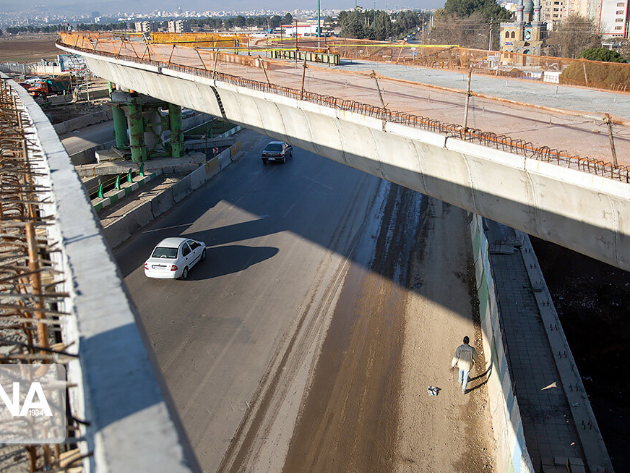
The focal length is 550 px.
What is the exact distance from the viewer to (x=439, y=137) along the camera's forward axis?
11037 millimetres

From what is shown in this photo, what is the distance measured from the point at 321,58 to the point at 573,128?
802 inches

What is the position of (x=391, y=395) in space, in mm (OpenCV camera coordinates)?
(1713, 3567, 12183)

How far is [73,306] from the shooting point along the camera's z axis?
12.5 feet

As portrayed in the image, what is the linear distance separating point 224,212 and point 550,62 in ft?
50.4

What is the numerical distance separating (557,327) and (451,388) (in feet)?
14.5

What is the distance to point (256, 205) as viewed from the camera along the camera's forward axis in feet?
81.9

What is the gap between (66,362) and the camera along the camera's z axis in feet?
11.5

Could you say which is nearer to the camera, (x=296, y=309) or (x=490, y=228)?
(x=296, y=309)

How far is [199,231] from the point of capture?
21844 millimetres

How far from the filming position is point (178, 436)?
2.49 meters

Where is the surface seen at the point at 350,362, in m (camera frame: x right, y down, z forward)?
(0.89, 3.10, 13.44)

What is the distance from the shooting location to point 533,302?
16.4 meters

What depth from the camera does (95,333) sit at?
335 cm

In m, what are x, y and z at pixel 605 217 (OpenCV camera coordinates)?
(4.67, -0.31, 8.62)

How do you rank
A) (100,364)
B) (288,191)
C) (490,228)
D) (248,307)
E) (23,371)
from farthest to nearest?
(288,191) → (490,228) → (248,307) → (23,371) → (100,364)

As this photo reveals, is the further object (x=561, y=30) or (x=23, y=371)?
(x=561, y=30)

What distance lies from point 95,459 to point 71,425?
1.01m

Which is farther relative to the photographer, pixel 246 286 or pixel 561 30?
pixel 561 30

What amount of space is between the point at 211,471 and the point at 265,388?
8.49 ft

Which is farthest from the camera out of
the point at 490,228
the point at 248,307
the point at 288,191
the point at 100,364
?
the point at 288,191

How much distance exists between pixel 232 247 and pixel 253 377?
27.0 ft

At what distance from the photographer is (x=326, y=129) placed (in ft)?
48.4
